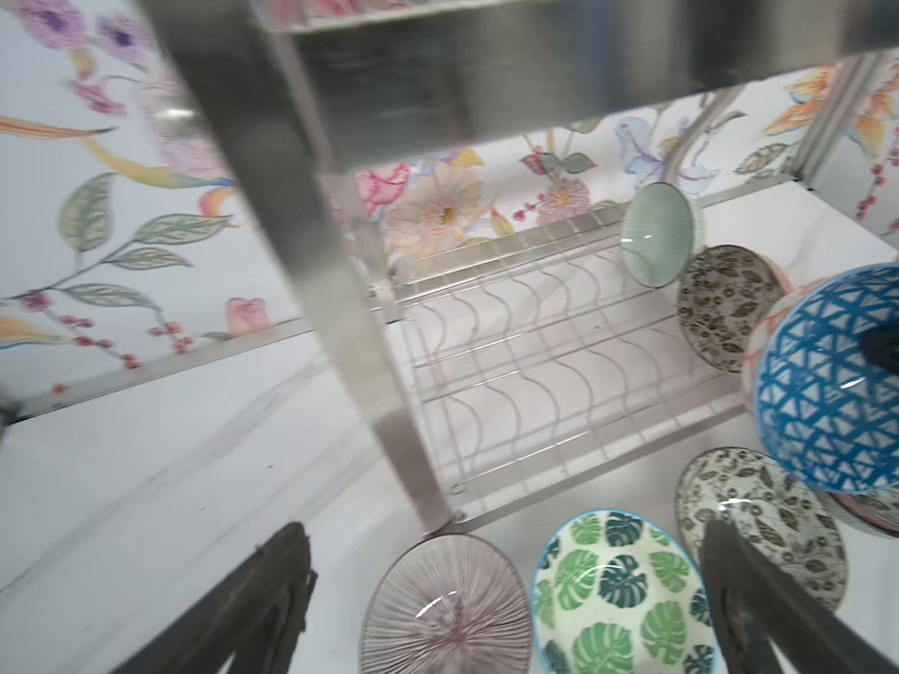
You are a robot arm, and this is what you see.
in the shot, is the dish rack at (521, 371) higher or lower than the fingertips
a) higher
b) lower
a)
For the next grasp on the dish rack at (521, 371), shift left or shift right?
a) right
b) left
a)
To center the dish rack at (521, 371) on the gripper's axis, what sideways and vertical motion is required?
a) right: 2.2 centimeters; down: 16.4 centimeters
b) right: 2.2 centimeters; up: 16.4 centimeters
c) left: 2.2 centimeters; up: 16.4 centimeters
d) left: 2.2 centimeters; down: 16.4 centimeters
a)
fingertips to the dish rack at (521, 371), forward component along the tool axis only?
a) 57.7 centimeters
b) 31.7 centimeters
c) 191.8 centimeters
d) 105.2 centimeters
b)
